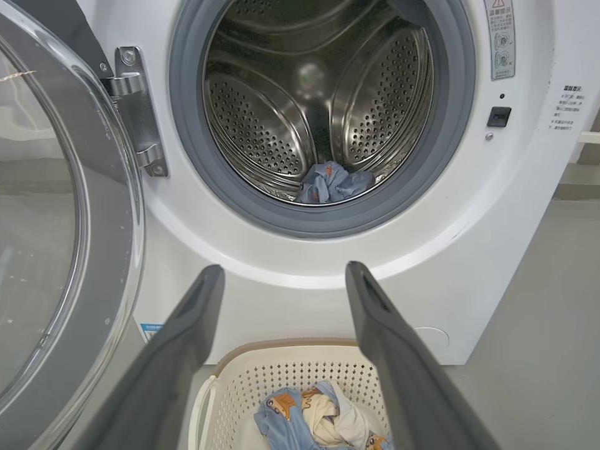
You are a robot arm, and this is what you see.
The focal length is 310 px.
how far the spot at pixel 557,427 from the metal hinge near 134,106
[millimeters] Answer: 751 mm
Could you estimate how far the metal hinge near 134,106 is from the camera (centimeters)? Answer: 30.5 cm
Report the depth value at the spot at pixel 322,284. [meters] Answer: 0.447 m
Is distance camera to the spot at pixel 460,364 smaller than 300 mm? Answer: nope
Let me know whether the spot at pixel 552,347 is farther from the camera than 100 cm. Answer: nope
